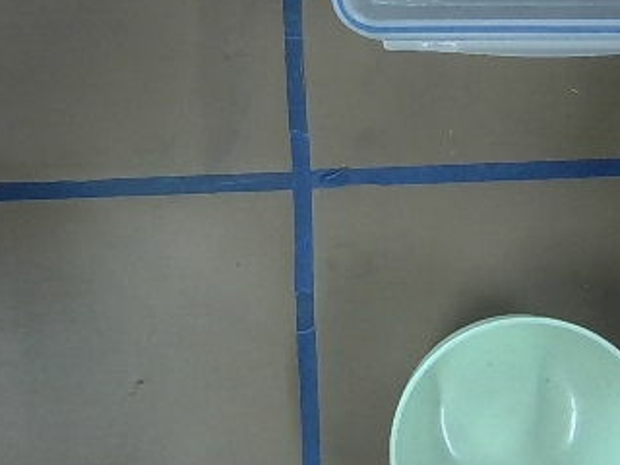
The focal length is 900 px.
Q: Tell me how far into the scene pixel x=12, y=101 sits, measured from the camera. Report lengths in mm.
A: 483 millimeters
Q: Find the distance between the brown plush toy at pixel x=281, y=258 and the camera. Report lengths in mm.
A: brown plush toy not visible
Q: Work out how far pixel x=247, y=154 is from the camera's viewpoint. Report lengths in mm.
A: 486 millimeters
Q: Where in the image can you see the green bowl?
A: x=529, y=442
